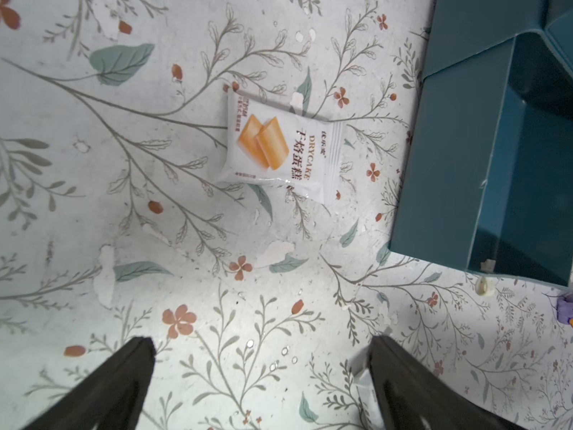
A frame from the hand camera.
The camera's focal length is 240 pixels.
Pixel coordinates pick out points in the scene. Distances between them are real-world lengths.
1. How far off is the spot at pixel (77, 190) from the spot at pixel (171, 113)?
Approx. 2.3 inches.
2. How far off is the spot at pixel (476, 217) from the spot at pixel (390, 221)?
Approx. 2.3 inches.
3. How far off is the spot at pixel (529, 172) from the spot at pixel (475, 297)?
Approx. 5.8 inches.
4. Is it the spot at pixel (390, 221) or the spot at pixel (77, 190) that's farther from the camera?
The spot at pixel (390, 221).
